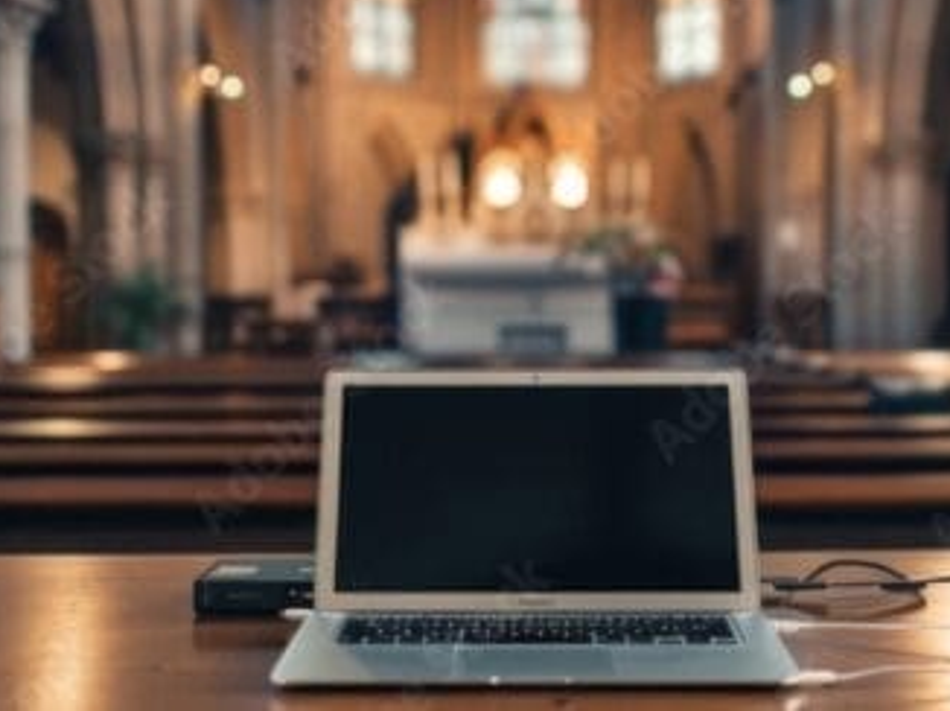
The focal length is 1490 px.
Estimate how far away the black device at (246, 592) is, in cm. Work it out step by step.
Opposite edges: (192, 588), (314, 586)
True size ≈ 17.6 cm
Size in the image = √((314 - 192)² + (588 - 586)²) = 122 px
Depth = focal length × true size / size in the image = 1490 × 17.6 / 122 = 215.0 cm
